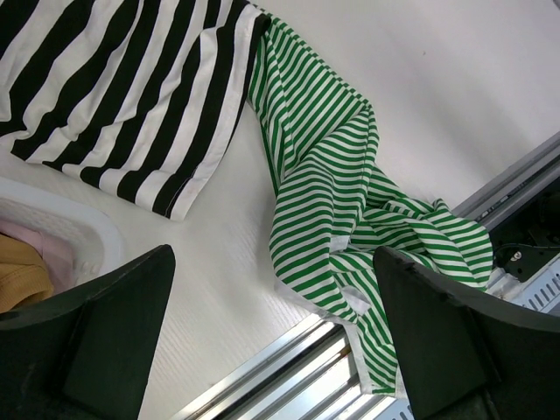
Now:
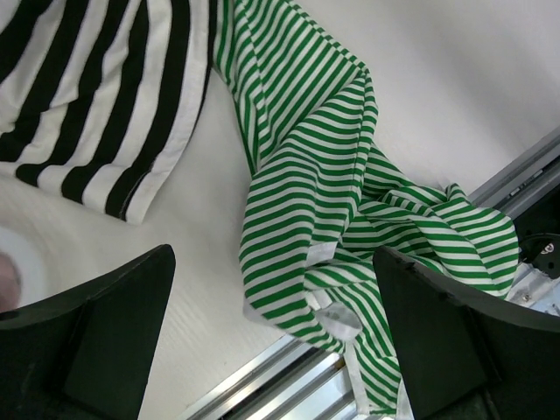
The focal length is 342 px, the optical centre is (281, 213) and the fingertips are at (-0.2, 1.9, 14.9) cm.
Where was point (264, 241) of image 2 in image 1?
[293, 231]
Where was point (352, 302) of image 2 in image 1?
[362, 288]
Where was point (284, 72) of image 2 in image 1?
[305, 103]
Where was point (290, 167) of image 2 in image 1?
[312, 175]
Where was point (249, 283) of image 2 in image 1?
[280, 264]
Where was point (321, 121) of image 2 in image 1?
[334, 142]
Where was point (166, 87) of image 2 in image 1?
[207, 111]
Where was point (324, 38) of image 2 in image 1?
[336, 79]
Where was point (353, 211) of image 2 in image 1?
[359, 216]
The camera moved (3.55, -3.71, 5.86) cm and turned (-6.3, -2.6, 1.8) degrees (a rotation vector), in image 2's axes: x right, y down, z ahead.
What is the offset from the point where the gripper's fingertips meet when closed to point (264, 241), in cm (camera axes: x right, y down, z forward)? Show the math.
Same point in image 1: (293, 231)
Lens distortion: small
Without the rotation = (293, 231) rotated by (6.3, 2.6, -1.8) degrees = (309, 193)
Disparity in y = 193 - 241 = -48 px
Pixels from centre = 193 - 213 = -20 px
Depth = (focal length * move down - pixels from centre * move ahead) / disparity = (342 * (-3.71) - (-20) * 5.86) / (-48) = (-1268.82 - (-117.2)) / (-48) = -1151.62 / (-48) = 24.0 cm
Right of the camera = (x - centre x) * depth / focal length = (264 - 281) * 24.0 / 342 = -1.2 cm
Down from the camera = (y - centre y) * depth / focal length = (241 - 213) * 24.0 / 342 = 2.0 cm
Offset = (right, down, depth) - fingertips = (-1.2, 2.0, 24.0) - (-0.2, 1.9, 14.9) = (-1.0, 0.1, 9.1) cm
Would closing now pinch that exact spot? no
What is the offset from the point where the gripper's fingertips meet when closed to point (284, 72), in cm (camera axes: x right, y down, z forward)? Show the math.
Same point in image 1: (305, 103)
Lens distortion: small
Without the rotation = (305, 103) rotated by (6.3, 2.6, -1.8) degrees = (318, 58)
Disparity in x = 318 - 284 = 34 px
Pixels from centre = 318 - 281 = 37 px
Depth = (focal length * move right - pixels from centre * move ahead) / disparity = (342 * 3.55 - 37 * 5.86) / 34 = (1214.1 - 216.82) / 34 = 997.28 / 34 = 29.3 cm
Right of the camera = (x - centre x) * depth / focal length = (284 - 281) * 29.3 / 342 = 0.3 cm
Down from the camera = (y - centre y) * depth / focal length = (72 - 213) * 29.3 / 342 = -12.1 cm
Offset = (right, down, depth) - fingertips = (0.3, -12.1, 29.3) - (-0.2, 1.9, 14.9) = (0.5, -14.0, 14.4) cm
Would closing now pinch that exact spot? no
